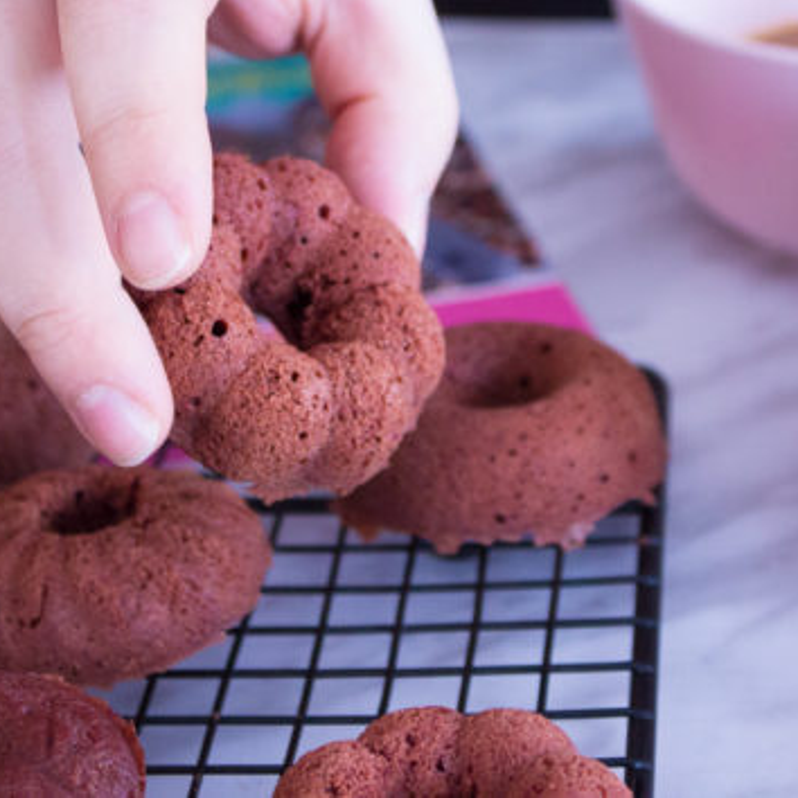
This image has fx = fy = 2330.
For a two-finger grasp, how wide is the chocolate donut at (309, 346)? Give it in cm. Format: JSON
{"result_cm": 5.2}
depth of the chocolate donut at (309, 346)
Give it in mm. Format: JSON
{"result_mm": 385}
